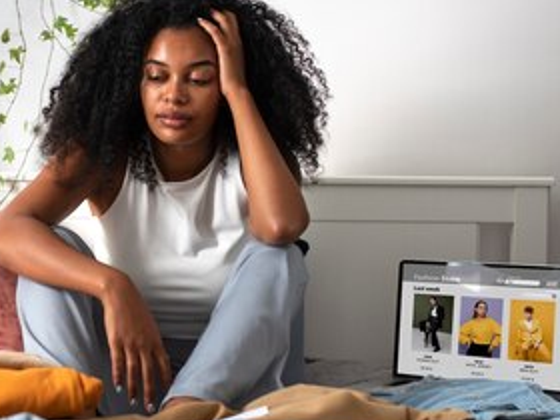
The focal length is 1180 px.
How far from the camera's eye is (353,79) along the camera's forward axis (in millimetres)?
2715

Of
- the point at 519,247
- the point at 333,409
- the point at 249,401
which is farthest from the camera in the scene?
the point at 519,247

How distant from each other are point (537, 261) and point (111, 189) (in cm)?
97

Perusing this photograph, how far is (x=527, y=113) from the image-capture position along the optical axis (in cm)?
274

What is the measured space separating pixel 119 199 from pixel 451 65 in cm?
95

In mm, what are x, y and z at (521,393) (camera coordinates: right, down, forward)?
(361, 277, 1826)

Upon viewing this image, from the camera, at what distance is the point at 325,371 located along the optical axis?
233 centimetres

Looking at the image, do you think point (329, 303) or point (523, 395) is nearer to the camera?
point (523, 395)

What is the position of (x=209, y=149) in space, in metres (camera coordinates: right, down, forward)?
(-0.13, -0.11, 2.18)

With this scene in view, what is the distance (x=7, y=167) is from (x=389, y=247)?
882 mm

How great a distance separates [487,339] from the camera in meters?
2.33

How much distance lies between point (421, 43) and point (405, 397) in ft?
3.51

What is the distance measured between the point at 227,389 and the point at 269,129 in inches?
27.4

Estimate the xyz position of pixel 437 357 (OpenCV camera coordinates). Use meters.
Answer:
(0.30, 0.29, 2.34)

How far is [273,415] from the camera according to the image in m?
1.40

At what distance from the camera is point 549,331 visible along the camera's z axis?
2299mm

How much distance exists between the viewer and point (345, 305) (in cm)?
261

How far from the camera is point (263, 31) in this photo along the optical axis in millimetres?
2205

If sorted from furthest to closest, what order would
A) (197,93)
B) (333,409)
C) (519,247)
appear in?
(519,247)
(197,93)
(333,409)

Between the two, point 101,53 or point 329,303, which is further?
point 329,303

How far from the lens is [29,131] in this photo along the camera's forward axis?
8.76 ft

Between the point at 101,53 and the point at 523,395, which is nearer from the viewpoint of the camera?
the point at 523,395

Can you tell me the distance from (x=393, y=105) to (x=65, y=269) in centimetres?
113
